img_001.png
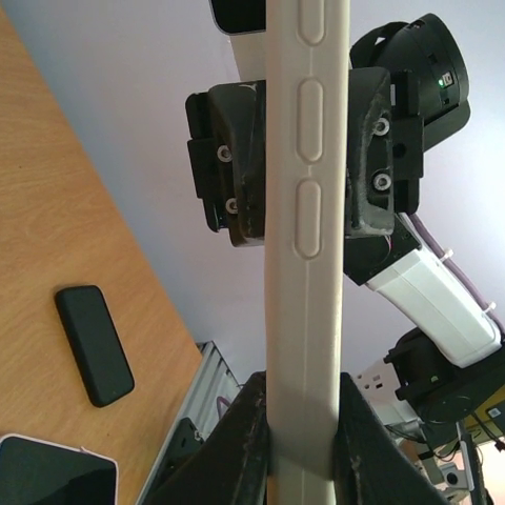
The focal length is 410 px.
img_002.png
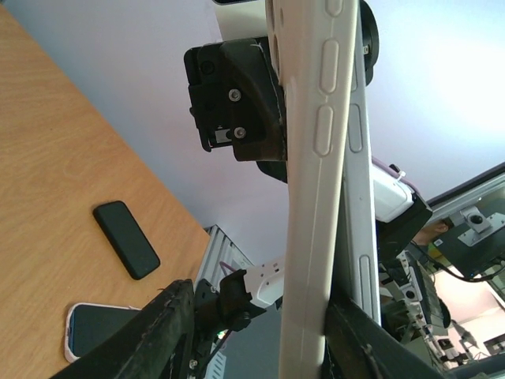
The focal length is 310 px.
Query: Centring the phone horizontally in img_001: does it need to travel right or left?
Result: right
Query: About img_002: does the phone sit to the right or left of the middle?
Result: left
